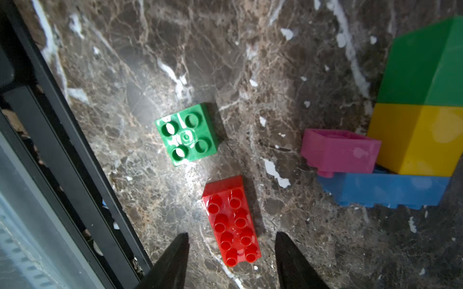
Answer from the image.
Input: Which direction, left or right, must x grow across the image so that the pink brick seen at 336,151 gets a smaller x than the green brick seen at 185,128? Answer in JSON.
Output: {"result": "left"}
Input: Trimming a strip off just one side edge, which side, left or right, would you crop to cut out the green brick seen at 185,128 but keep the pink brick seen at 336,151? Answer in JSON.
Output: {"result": "left"}
